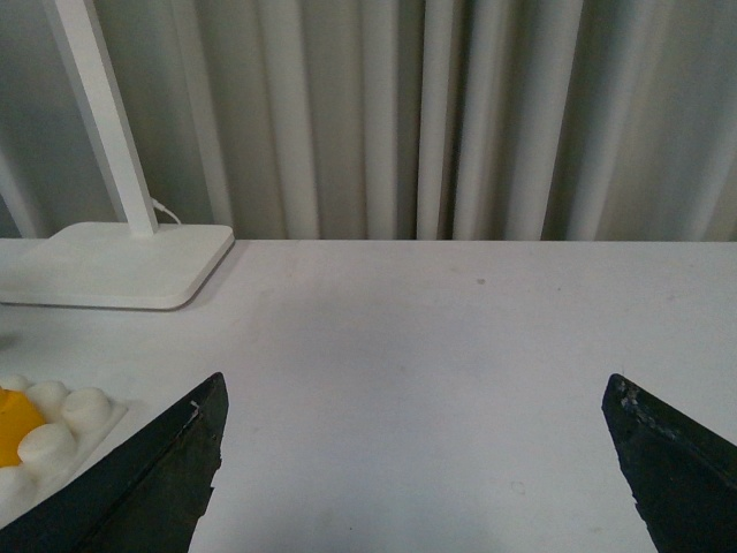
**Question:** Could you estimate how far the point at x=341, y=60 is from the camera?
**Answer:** ~516 mm

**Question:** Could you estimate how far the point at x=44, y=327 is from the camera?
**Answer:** ~431 mm

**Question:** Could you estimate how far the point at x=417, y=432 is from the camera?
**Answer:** ~309 mm

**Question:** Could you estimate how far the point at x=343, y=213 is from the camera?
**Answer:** ~620 mm

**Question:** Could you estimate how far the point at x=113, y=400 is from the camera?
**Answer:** ~343 mm

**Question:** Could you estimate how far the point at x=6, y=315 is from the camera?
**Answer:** ~452 mm

